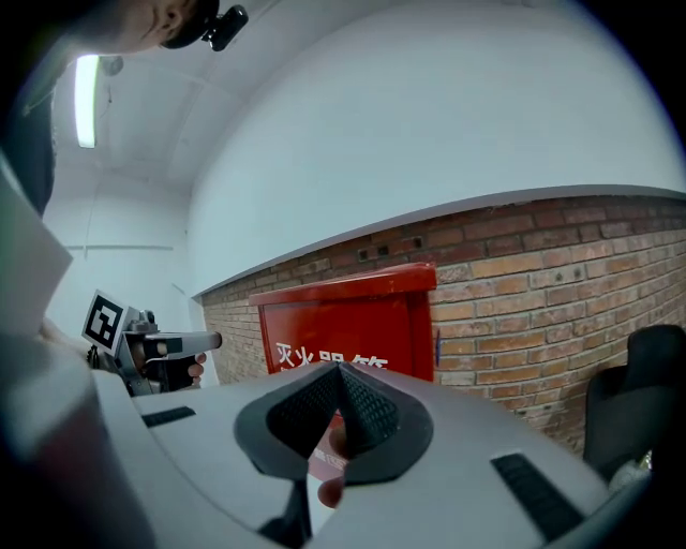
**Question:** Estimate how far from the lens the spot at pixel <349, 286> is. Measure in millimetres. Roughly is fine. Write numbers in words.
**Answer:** One hundred eighty-five millimetres

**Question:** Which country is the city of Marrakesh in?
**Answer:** Marrakesh is in Morocco.

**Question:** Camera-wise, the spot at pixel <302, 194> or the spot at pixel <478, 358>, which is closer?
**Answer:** The spot at pixel <478, 358>

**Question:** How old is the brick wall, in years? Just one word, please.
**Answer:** Unknown

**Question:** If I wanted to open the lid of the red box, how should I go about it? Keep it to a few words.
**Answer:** Lift gently by the lid's edge.

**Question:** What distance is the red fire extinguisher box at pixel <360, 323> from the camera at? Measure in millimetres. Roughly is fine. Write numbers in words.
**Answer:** One hundred eighty-three millimetres

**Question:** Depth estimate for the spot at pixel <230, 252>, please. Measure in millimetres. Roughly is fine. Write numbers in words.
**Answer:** Nine hundred sixteen millimetres

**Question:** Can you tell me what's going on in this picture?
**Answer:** A wide-angle view past dark gripper jaws shows a red box with white Chinese characters in front of a brick and white wall, with a person and another handheld device with a black-and-white marker on the left.

